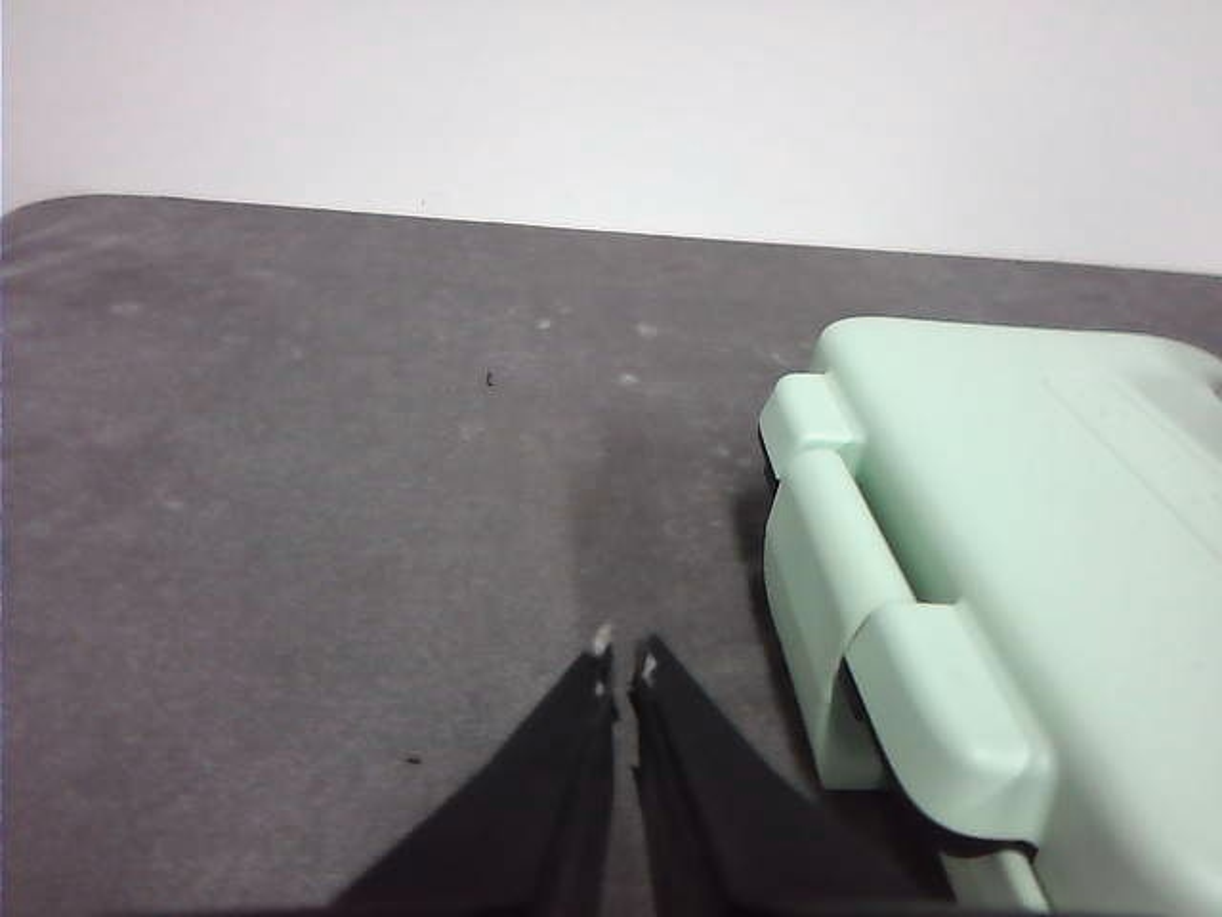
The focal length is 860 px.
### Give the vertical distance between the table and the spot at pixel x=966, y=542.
Its height is 87 mm.

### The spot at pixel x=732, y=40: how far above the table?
It's 146 mm up.

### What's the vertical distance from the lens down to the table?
It's 214 mm up.

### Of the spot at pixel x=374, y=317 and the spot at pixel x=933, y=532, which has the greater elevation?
It's the spot at pixel x=933, y=532.

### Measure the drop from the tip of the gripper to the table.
I'd estimate 124 mm.

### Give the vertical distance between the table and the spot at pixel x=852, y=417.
Its height is 80 mm.

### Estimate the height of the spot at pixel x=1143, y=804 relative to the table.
It's 88 mm up.

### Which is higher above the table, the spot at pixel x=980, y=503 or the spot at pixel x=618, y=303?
It's the spot at pixel x=980, y=503.

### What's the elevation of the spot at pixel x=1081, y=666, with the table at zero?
Its height is 89 mm.

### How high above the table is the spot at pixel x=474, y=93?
It's 95 mm up.

